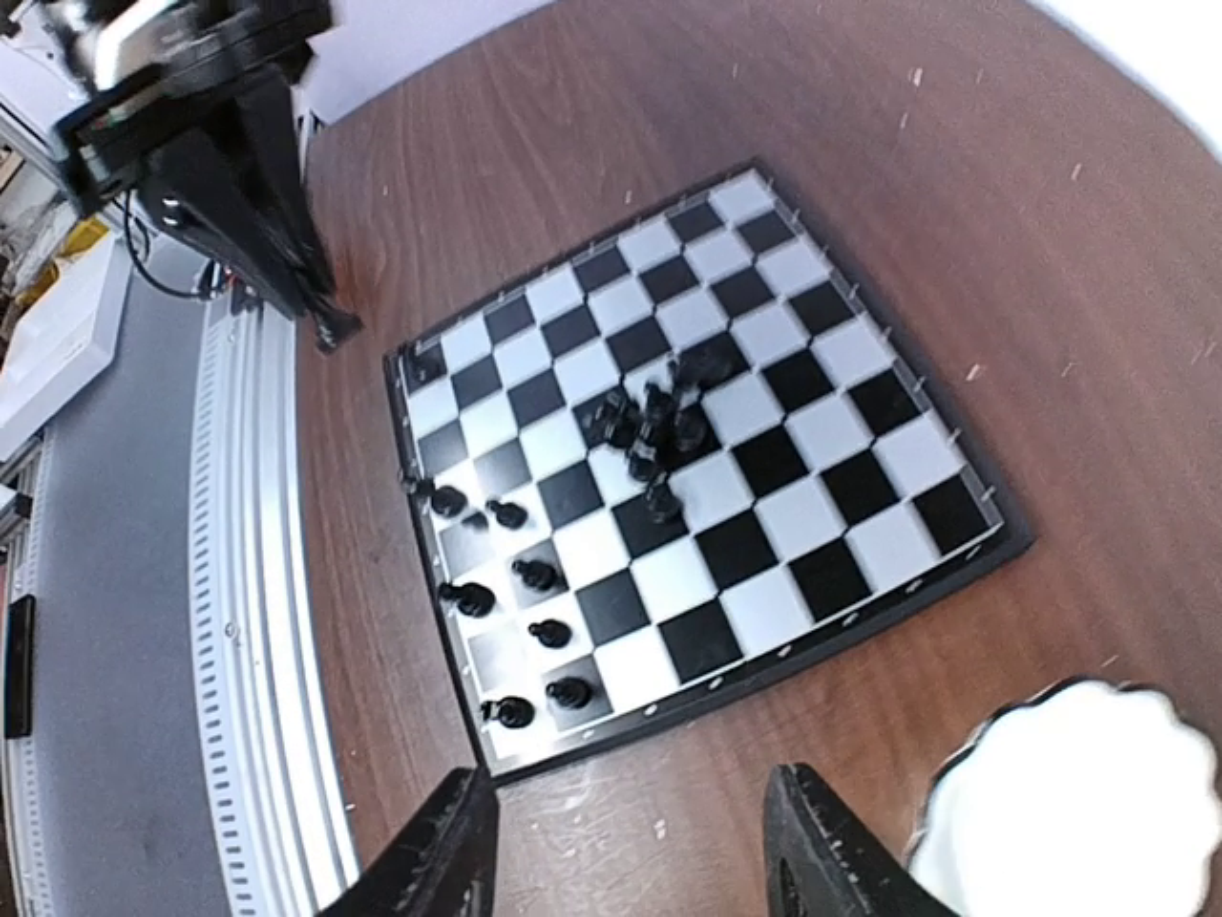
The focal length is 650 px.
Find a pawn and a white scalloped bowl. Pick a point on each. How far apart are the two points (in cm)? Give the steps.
Pawn: pixel (472, 600), depth ≈ 31.5 cm
White scalloped bowl: pixel (1075, 810), depth ≈ 19.8 cm
Difference in the image plane ≈ 27.8 cm
Depth difference = 31.5 − 19.8 = 11.7 cm
Straight-line distance = √(difference in the image plane² + depth difference²) = √(27.8² + 11.7²) = 30.2 cm
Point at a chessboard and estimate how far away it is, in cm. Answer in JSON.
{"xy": [694, 472], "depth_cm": 31.1}
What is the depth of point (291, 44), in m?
0.112
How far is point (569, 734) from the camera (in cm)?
28.1
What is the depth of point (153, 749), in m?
0.373
